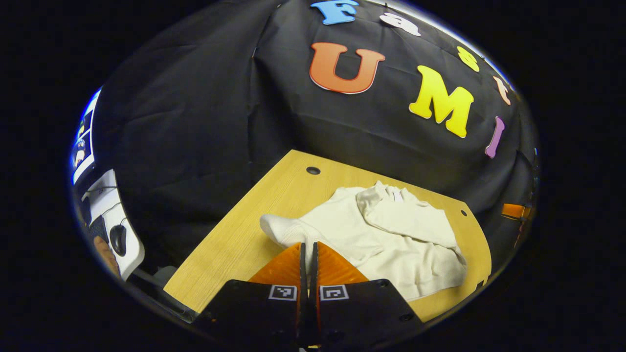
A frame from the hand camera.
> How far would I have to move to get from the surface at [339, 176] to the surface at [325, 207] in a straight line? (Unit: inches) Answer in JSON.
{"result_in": 9.2}
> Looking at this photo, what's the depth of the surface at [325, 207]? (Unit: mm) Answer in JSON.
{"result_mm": 366}
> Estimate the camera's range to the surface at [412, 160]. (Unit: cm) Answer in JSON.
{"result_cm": 65.2}
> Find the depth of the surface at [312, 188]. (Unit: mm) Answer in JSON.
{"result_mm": 465}
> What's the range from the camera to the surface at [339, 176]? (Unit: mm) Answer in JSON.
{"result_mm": 572}
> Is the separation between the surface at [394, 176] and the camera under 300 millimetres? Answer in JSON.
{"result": false}
